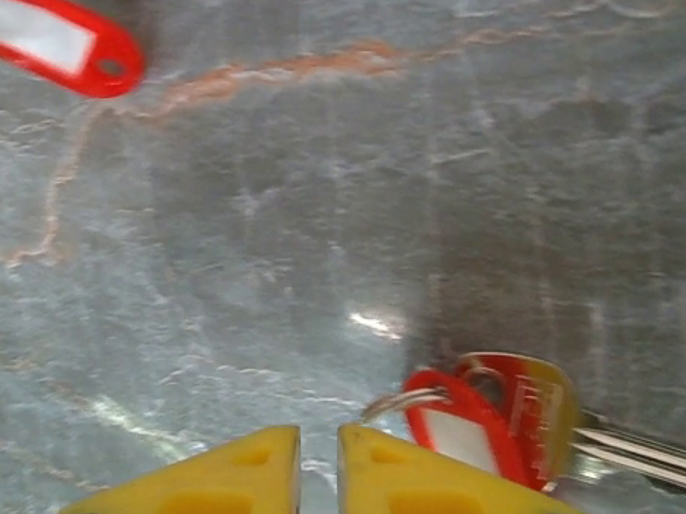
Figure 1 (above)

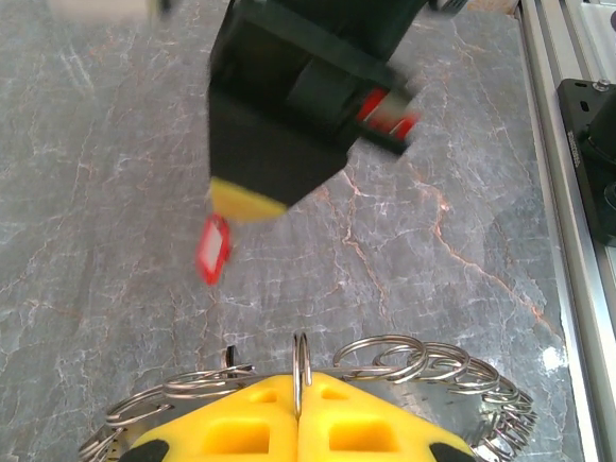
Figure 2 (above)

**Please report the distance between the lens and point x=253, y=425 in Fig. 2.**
7.1 cm

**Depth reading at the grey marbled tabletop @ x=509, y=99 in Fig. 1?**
9.5 cm

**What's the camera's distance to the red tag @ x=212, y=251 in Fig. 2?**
22.6 cm

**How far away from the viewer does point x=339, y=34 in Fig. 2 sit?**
13.5 cm

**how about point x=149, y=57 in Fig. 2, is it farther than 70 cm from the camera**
nope

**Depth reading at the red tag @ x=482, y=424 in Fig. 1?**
10.1 cm

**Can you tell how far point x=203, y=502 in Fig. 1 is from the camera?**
7.2 cm

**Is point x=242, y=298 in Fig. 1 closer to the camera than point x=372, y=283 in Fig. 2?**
yep

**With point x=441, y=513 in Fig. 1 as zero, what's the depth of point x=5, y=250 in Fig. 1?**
8.4 cm

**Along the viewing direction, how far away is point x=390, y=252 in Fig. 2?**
29.0 cm

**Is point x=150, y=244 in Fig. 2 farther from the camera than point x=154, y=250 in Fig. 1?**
yep

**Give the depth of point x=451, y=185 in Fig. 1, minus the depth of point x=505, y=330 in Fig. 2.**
-15.5 cm

